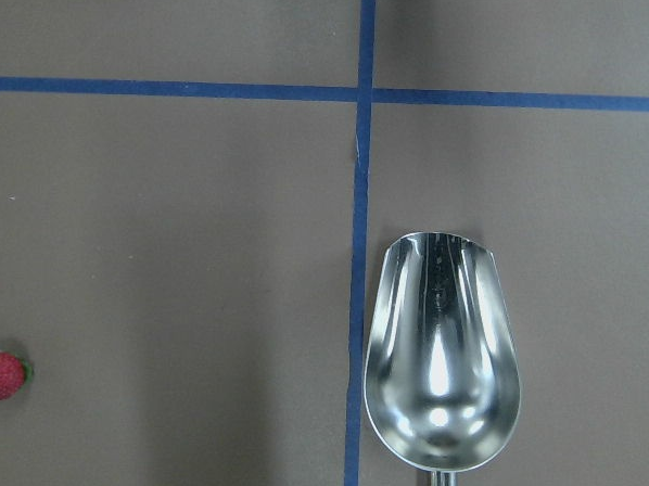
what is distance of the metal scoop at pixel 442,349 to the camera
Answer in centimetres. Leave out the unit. 33.6
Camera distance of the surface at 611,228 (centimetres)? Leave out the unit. 34.9
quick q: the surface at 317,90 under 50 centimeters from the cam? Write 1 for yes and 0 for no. 1
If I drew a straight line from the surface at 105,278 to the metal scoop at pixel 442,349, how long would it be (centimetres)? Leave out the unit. 23.6
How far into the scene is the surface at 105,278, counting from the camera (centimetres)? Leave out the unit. 35.0
